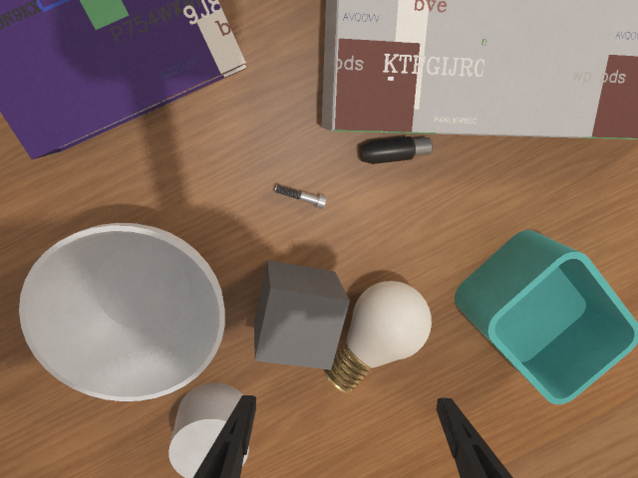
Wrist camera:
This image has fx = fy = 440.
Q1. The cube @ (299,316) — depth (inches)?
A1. about 10.4 inches

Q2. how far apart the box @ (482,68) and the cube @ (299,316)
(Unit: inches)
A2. about 6.9 inches

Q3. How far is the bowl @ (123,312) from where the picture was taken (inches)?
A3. about 11.5 inches

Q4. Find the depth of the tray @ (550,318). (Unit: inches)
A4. about 13.6 inches

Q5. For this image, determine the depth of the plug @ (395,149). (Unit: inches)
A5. about 10.9 inches

